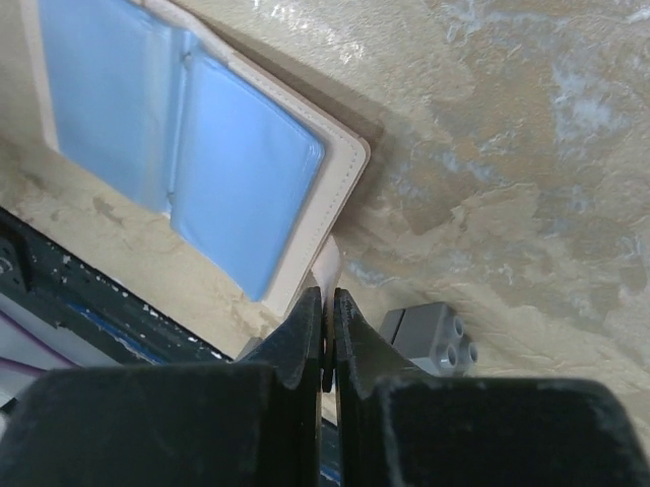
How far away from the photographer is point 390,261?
0.557 ft

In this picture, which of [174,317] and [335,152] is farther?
[174,317]

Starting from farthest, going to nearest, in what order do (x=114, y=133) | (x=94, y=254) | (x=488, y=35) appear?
(x=94, y=254)
(x=114, y=133)
(x=488, y=35)

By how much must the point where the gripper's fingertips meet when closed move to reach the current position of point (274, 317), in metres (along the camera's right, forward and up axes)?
(-0.032, 0.079, -0.021)

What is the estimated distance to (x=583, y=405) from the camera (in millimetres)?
32

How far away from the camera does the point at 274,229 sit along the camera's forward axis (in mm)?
159

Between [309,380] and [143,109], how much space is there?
14.3 cm

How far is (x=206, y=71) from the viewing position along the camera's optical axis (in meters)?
0.139

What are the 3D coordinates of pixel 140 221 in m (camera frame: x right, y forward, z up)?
(-0.110, 0.227, 0.016)

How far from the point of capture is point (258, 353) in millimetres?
86

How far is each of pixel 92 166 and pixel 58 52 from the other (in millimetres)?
54

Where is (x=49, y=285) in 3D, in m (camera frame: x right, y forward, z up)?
(-0.232, 0.323, -0.029)

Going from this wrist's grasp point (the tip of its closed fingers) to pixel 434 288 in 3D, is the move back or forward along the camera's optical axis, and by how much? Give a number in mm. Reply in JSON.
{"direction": "forward", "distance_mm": 20}

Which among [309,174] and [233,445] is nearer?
[233,445]

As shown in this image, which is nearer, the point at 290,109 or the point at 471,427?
the point at 471,427

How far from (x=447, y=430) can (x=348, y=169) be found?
114 millimetres

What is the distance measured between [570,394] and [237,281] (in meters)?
0.169

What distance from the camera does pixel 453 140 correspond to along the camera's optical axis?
129 millimetres

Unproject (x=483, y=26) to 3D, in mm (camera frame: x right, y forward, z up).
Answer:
(41, 108, 61)

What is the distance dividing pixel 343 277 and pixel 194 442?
0.157 m

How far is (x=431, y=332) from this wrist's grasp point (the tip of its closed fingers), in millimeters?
44

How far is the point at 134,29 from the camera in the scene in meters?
0.144

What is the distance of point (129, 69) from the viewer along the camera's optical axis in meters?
0.153

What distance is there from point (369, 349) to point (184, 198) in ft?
0.417

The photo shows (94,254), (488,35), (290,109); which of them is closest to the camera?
(488,35)

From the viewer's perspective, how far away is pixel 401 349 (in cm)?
16.1

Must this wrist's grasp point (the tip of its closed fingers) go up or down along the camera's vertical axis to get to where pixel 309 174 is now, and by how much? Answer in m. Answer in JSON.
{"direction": "up", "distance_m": 0.044}
